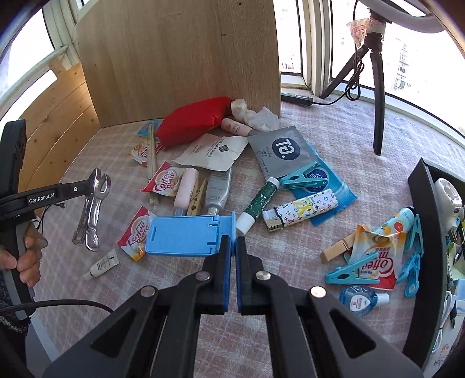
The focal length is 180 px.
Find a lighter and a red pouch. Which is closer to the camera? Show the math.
Lighter: pixel (302, 209), depth: about 17.0 cm
Red pouch: pixel (191, 119), depth: about 24.3 cm
Comparison: 17.0 < 24.3
Answer: lighter
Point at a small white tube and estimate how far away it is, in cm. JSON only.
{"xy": [101, 265], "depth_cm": 18.1}
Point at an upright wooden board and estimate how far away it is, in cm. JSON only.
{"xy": [174, 58], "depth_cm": 24.8}
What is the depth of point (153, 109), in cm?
34.7
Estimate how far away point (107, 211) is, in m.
0.24
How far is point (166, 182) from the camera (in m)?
0.23
